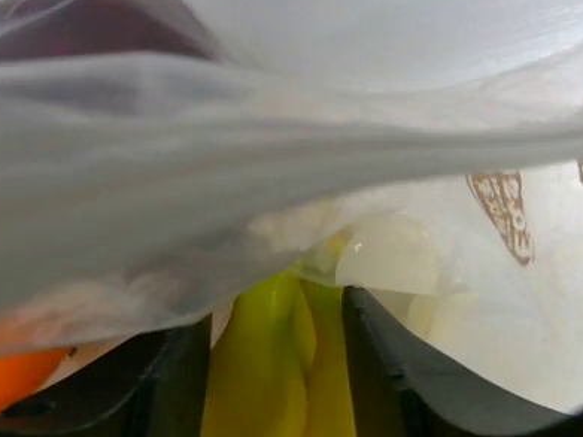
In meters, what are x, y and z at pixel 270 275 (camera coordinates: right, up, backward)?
(-0.006, -0.015, -0.153)

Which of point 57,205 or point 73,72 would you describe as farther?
point 73,72

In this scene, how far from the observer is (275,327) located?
146mm

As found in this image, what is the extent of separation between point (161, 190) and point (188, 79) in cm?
4.0

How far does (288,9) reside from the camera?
0.187 meters

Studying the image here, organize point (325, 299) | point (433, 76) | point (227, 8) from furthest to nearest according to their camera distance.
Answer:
point (227, 8) > point (433, 76) > point (325, 299)

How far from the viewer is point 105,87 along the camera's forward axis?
0.195 meters

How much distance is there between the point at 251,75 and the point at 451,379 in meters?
0.133

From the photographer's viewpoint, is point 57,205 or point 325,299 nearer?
point 325,299

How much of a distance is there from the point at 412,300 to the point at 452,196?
33mm

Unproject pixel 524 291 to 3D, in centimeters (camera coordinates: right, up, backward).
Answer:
(6.7, -2.1, -16.7)

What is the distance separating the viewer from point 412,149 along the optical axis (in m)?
0.174

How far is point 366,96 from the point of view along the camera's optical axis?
0.181m

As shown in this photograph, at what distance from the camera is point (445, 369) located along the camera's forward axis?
0.300 ft

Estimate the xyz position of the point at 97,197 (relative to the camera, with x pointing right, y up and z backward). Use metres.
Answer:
(-0.059, 0.006, -0.177)

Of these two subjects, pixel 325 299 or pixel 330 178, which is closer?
pixel 325 299

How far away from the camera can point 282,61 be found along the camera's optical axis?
0.189 m

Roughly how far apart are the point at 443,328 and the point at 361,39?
0.092 m

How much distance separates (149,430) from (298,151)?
11.8 centimetres

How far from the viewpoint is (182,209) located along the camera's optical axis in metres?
0.183

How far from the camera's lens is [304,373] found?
0.484 ft

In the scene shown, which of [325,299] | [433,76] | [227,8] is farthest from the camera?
[227,8]

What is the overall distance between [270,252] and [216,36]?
0.262 ft
